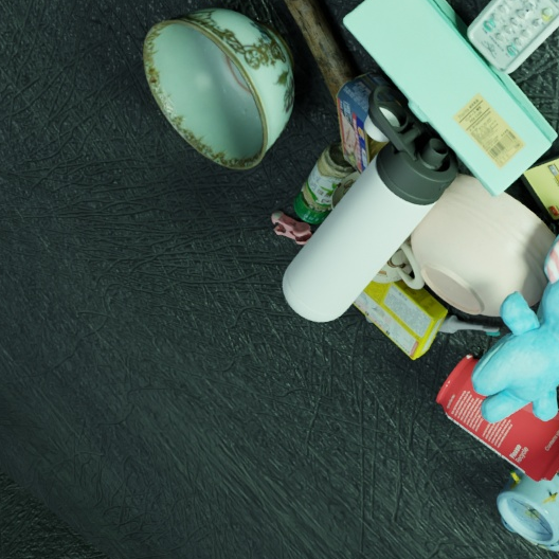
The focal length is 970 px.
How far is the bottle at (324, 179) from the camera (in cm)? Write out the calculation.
Edge pixels: (341, 150), (296, 218)
Real span parallel to the image plane ≈ 8.4 cm
Span in the image = sqrt((341 - 296)^2 + (218 - 150)^2) = 82 px
Distance from the camera = focal length * real span / span in the image = 970 * 8.4 / 82 = 99.4 cm
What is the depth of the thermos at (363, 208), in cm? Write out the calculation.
Edge pixels: (409, 111), (308, 320)
Real span parallel to the image plane ≈ 20.4 cm
Span in the image = sqrt((409 - 308)^2 + (320 - 111)^2) = 232 px
Distance from the camera = focal length * real span / span in the image = 970 * 20.4 / 232 = 85.3 cm
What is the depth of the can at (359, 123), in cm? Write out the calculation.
Edge pixels: (363, 74), (358, 172)
Real span parallel to the image plane ≈ 8.9 cm
Span in the image = sqrt((363 - 358)^2 + (172 - 74)^2) = 98 px
Distance from the camera = focal length * real span / span in the image = 970 * 8.9 / 98 = 88.1 cm
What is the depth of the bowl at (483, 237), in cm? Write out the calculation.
Edge pixels: (430, 210), (540, 299)
Real span parallel to the image plane ≈ 12.6 cm
Span in the image = sqrt((540 - 430)^2 + (299 - 210)^2) = 141 px
Distance from the camera = focal length * real span / span in the image = 970 * 12.6 / 141 = 86.7 cm
